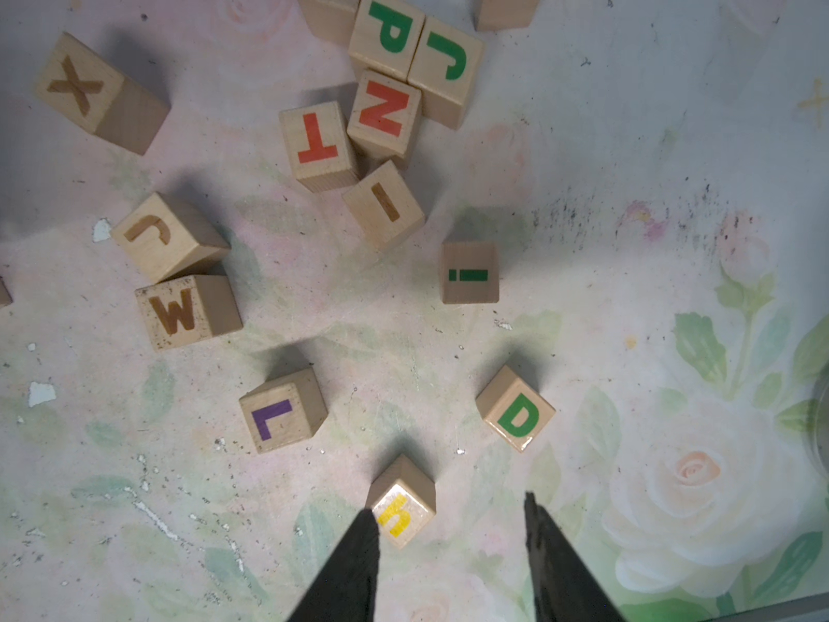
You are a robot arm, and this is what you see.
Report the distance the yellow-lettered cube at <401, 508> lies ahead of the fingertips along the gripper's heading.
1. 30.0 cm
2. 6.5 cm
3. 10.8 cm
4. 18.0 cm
2.
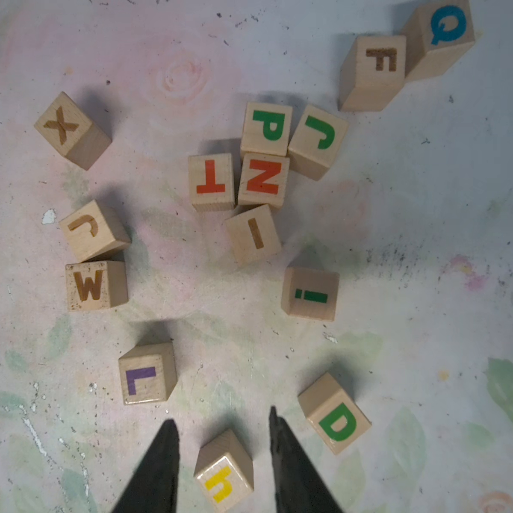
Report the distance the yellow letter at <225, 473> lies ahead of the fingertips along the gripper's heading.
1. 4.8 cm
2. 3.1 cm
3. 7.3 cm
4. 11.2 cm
1.
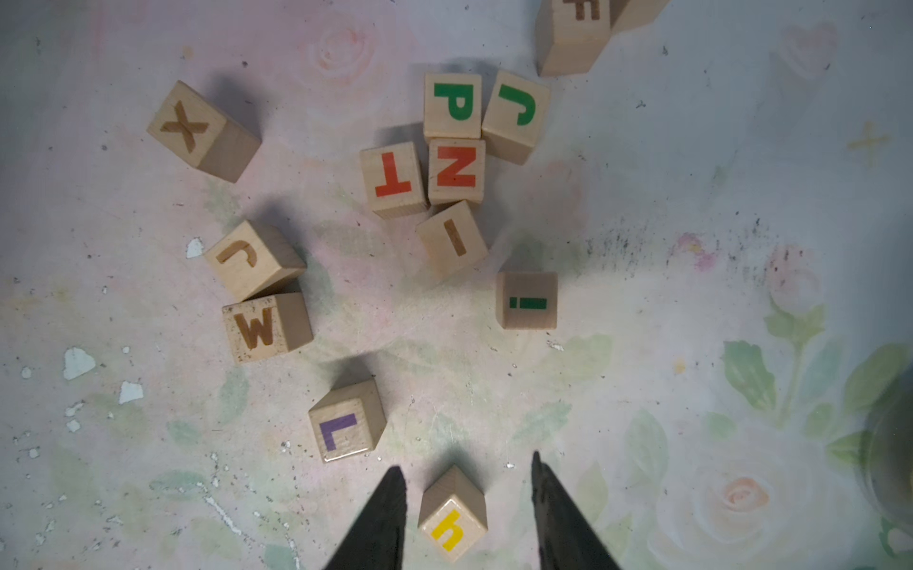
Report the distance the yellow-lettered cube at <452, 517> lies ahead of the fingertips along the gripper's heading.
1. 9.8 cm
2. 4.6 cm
2.
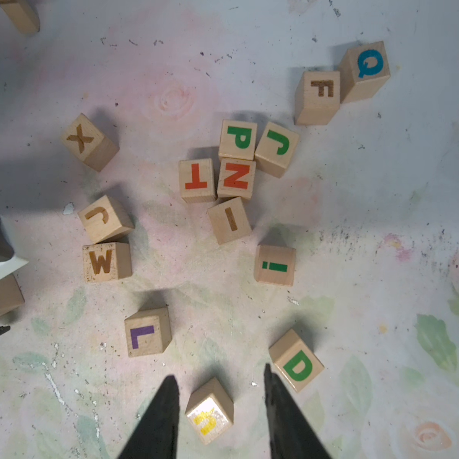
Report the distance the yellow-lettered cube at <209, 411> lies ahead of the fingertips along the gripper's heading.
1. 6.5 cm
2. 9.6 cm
1.
